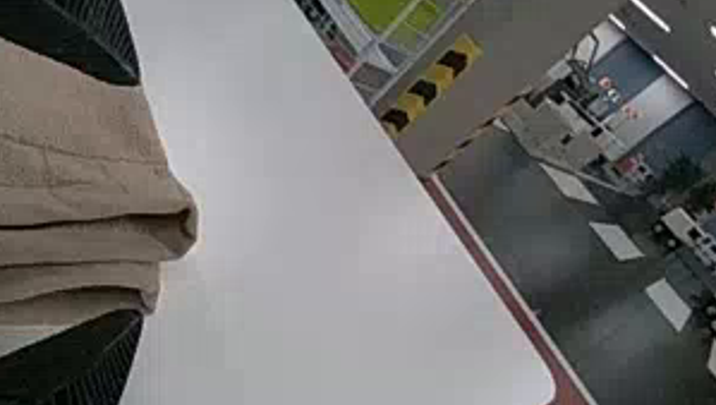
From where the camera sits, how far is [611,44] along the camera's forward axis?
858.3cm

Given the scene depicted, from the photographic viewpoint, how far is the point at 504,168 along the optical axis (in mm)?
5133

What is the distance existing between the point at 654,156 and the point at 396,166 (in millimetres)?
9812

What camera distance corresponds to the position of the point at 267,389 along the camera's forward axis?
28.0 centimetres

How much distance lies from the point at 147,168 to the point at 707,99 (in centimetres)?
1020.3

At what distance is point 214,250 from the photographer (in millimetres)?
320

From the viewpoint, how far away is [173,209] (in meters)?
0.295

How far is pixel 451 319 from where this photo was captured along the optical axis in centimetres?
47.9

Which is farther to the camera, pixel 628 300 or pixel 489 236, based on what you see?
pixel 628 300

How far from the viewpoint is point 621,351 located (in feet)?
12.409

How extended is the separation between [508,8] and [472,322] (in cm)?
205.0

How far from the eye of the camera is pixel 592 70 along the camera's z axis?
8787mm

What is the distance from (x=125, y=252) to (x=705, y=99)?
33.641 ft

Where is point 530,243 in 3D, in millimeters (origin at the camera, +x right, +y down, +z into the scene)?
(1333, 315, 4090)

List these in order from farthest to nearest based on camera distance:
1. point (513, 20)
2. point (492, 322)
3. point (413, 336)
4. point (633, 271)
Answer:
point (633, 271), point (513, 20), point (492, 322), point (413, 336)

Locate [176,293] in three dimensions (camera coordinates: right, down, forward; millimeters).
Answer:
(-99, 49, 278)

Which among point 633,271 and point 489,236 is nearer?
point 489,236

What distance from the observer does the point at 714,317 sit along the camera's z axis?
24.353 feet

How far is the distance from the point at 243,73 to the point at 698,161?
399.71 inches

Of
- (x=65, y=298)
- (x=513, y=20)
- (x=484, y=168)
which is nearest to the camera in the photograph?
(x=65, y=298)

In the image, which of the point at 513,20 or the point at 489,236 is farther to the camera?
the point at 489,236

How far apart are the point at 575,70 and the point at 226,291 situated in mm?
9578

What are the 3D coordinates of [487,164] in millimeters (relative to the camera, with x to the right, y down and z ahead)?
(1182, -354, 4821)
